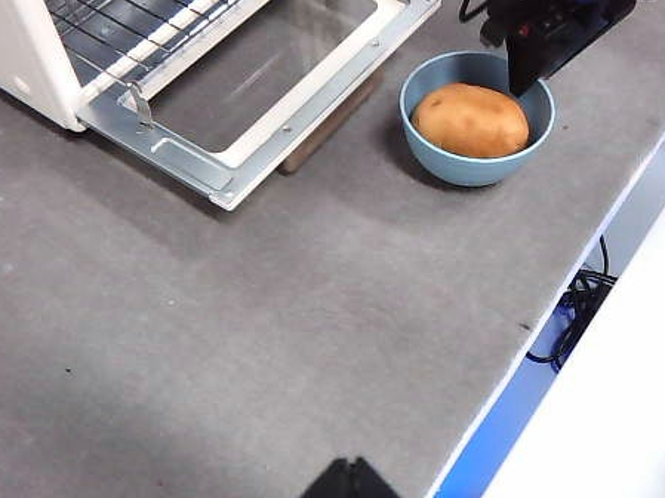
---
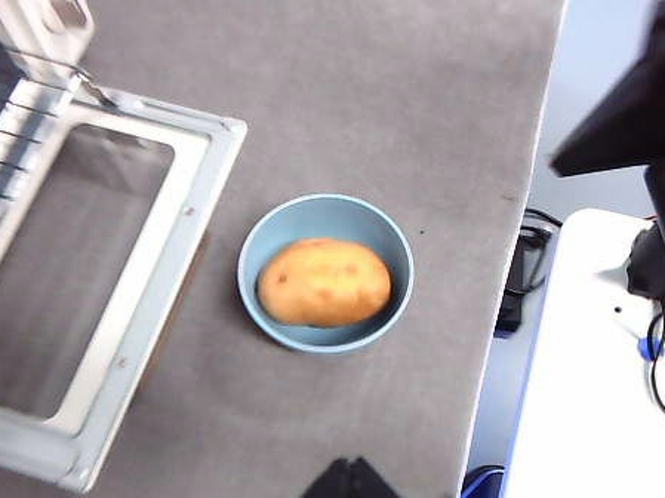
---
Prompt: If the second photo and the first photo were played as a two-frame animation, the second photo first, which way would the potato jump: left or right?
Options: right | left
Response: right

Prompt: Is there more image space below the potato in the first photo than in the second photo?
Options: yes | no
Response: yes

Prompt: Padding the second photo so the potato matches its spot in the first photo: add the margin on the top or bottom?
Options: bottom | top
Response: bottom

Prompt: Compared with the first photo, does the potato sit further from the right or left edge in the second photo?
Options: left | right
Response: right

